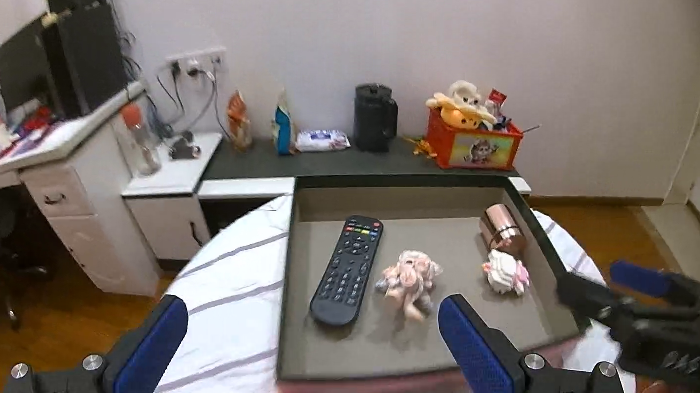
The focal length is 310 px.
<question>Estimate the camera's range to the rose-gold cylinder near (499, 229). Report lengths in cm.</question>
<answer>Approximately 30.1 cm</answer>
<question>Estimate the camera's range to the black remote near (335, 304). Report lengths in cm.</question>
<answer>Approximately 26.5 cm</answer>
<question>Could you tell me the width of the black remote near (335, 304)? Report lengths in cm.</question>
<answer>Approximately 4.2 cm</answer>
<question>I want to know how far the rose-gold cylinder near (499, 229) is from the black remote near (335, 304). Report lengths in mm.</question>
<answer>Approximately 208 mm</answer>
